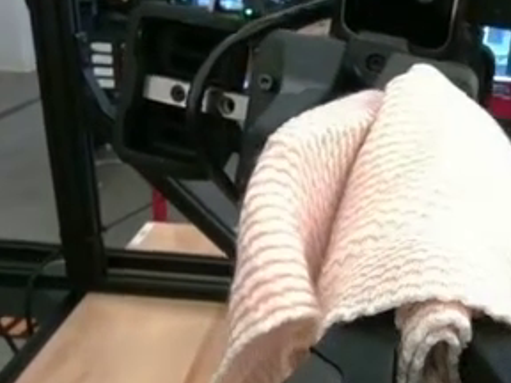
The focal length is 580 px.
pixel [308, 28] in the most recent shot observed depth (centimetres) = 21.6
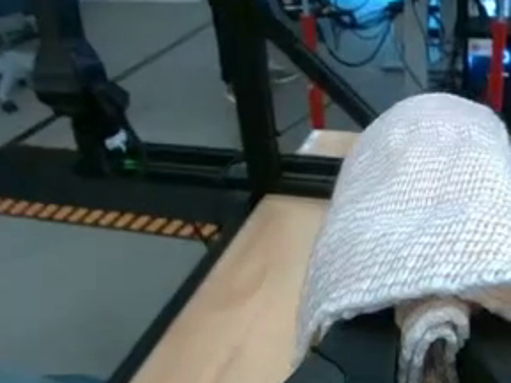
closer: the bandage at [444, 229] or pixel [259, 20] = bandage at [444, 229]
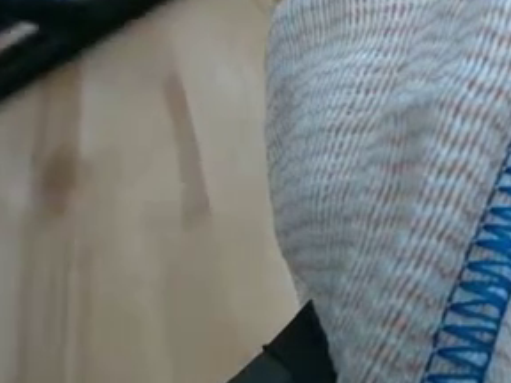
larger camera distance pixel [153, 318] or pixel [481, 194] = pixel [153, 318]
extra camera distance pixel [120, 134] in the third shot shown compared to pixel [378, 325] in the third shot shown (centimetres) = 39.6
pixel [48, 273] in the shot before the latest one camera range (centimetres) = 202.1
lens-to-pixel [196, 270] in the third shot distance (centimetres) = 31.9
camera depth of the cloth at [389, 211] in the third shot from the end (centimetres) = 10.5
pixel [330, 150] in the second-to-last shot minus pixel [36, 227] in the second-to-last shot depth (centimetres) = -146.4
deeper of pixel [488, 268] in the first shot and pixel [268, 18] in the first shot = pixel [268, 18] in the first shot
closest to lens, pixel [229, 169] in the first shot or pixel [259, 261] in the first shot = pixel [259, 261] in the first shot
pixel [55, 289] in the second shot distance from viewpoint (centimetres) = 193.7
